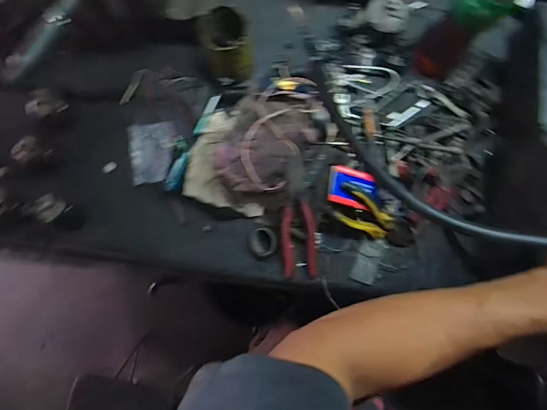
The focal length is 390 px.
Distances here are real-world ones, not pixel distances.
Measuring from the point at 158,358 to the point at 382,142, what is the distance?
120.3 centimetres

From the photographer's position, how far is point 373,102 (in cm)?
65.4

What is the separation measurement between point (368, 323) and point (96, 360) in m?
1.306

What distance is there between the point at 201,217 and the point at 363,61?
41.6 centimetres

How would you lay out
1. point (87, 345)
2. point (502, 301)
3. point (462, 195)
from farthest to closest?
1. point (87, 345)
2. point (462, 195)
3. point (502, 301)

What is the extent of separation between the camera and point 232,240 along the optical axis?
26.01 inches

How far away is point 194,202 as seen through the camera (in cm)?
65.9

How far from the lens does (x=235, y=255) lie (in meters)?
0.662

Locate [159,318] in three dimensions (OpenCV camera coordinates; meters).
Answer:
(-0.419, 0.419, 1.447)

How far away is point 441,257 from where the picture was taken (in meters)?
0.622

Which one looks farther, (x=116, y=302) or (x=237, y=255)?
(x=116, y=302)

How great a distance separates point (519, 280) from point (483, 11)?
374mm

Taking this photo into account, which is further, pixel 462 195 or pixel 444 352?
pixel 462 195

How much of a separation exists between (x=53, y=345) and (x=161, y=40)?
1201 millimetres

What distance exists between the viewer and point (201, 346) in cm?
145.7

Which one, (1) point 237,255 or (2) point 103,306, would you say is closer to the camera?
(1) point 237,255

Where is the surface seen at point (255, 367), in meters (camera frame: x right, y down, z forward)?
(-0.012, 0.114, 0.272)

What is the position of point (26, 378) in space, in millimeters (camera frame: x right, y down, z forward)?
(-871, 616, 1407)

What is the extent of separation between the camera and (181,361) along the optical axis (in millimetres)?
1450

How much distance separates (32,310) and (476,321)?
60.13 inches

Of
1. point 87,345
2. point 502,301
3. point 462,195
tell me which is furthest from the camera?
point 87,345

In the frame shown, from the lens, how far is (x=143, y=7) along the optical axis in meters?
0.563

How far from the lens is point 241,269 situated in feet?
2.179
